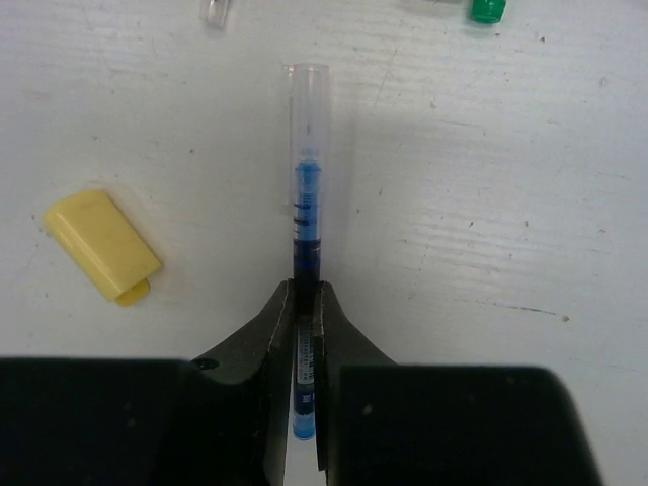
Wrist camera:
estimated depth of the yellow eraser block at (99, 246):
14.3 cm
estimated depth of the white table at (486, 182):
13.8 cm
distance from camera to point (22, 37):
14.1 cm
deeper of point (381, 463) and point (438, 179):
Point (438, 179)
